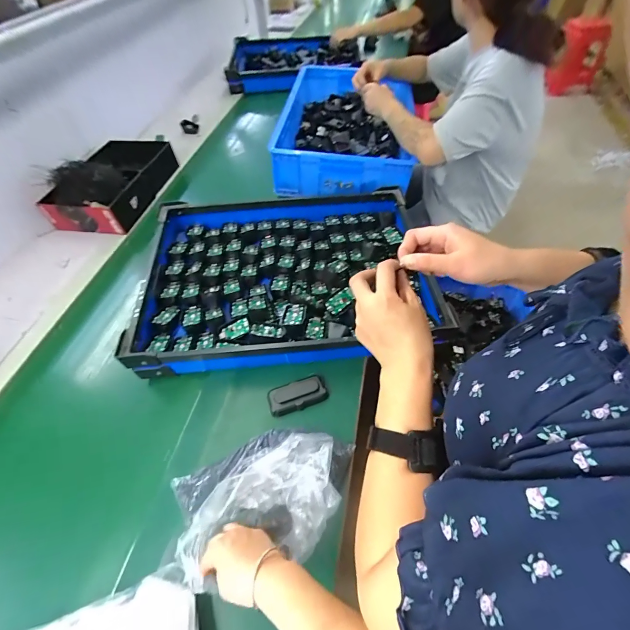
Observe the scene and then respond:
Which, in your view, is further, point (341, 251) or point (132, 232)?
point (132, 232)

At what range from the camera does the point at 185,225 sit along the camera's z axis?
0.892 meters

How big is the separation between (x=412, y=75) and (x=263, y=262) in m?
0.816

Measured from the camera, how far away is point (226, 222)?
885mm

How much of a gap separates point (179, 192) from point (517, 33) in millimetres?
1014

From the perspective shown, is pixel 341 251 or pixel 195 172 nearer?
pixel 341 251

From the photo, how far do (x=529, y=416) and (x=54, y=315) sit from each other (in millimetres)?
984

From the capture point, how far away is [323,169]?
87.6 centimetres

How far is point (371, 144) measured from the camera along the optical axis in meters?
1.028

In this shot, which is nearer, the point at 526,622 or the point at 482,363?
the point at 526,622

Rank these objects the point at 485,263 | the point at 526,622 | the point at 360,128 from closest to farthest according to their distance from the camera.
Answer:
the point at 526,622 < the point at 485,263 < the point at 360,128

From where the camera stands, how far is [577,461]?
0.136 meters

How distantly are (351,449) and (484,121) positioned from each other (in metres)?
0.806

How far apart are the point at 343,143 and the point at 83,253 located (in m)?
0.833

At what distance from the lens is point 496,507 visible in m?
0.150

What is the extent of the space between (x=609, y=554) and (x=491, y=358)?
0.160m

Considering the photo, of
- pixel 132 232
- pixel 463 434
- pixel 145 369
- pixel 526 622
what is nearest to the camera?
pixel 526 622

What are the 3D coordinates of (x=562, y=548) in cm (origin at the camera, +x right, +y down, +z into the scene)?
(9.2, 8.6, 12.4)

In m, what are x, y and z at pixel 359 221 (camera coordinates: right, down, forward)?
(0.113, -0.239, 0.857)

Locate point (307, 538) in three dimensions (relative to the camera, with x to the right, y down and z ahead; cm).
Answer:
(-1.0, 30.4, 45.4)

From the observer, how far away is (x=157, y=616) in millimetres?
408

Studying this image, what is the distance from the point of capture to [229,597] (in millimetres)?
390

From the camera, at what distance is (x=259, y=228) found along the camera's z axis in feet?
2.786
